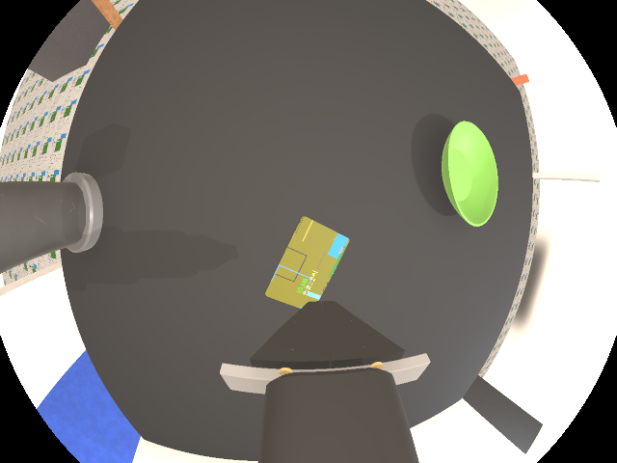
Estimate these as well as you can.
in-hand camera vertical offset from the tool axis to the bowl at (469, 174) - up by 0.08 m
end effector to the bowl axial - 0.15 m
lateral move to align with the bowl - right by 0.24 m
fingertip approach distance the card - 0.08 m
